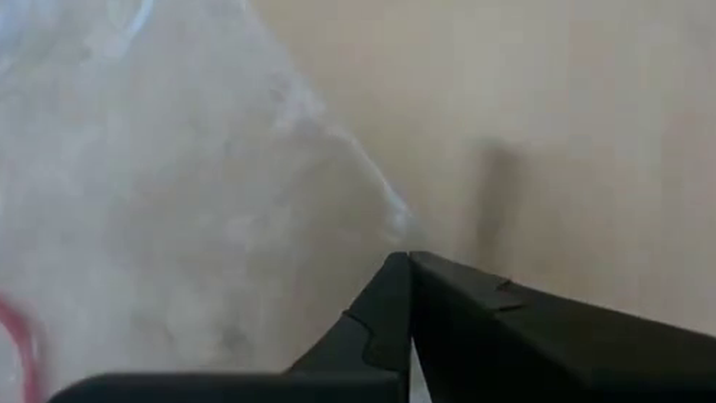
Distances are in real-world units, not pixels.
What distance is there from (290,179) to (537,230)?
0.054 metres

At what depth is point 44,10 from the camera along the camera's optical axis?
0.317 ft

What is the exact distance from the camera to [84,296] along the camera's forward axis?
101 millimetres

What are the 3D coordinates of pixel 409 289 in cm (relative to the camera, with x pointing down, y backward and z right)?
(1.6, -8.5, 0.9)

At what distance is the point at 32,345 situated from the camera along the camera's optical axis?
0.101 m

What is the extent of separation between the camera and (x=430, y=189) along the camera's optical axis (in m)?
0.100

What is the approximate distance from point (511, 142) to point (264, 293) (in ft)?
0.205

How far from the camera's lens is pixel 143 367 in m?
0.103

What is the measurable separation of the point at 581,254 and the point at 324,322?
0.058m

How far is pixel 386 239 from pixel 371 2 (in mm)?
50

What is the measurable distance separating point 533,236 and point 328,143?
0.159 feet

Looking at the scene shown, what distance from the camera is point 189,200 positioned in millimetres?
101

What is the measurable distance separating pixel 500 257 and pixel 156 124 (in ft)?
0.259

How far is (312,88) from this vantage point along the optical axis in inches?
3.87

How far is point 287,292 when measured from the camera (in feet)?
0.337

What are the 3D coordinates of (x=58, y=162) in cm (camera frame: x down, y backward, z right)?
(-0.8, -9.9, -6.3)

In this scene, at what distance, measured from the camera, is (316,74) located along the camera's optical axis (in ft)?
0.320

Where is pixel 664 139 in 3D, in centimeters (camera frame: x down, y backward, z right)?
(-1.3, -9.9, 6.7)
